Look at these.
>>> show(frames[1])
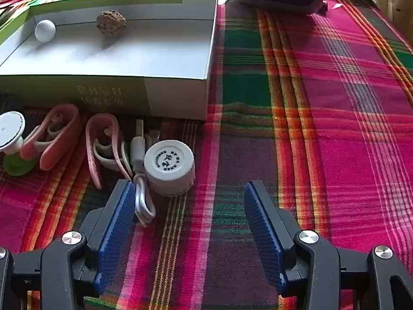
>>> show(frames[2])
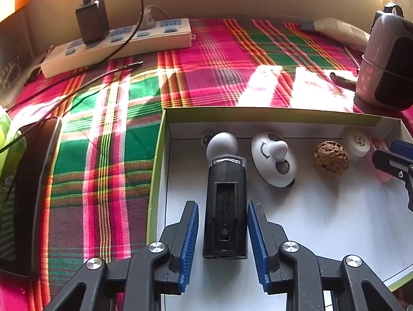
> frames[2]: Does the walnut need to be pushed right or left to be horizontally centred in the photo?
left
